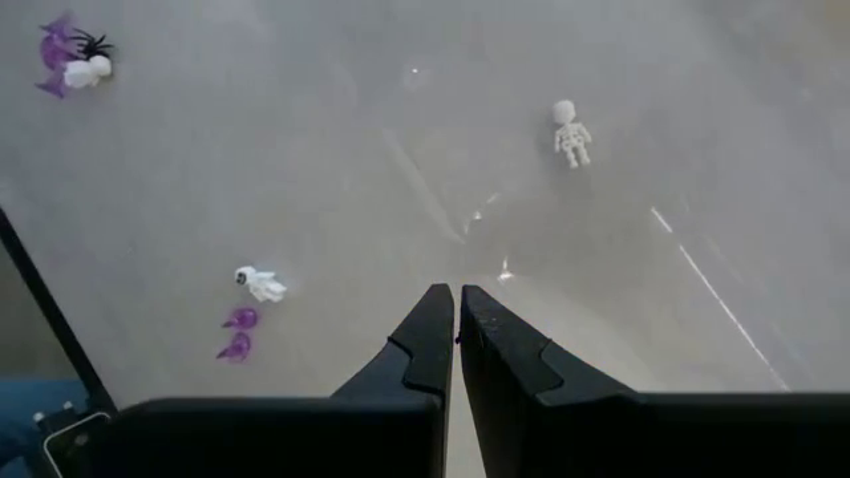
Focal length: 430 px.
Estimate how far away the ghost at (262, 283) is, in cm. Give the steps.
True size ~ 3.5 cm
Edge pixels: (241, 266), (282, 299)
Size in the image = sqrt((282 - 241)**2 + (299 - 266)**2) = 53 px
Distance from the camera = focal length * true size / size in the image = 430 * 3.5 / 53 = 28.4 cm
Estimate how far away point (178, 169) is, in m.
0.30
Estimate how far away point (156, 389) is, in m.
0.32
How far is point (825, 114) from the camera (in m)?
0.20
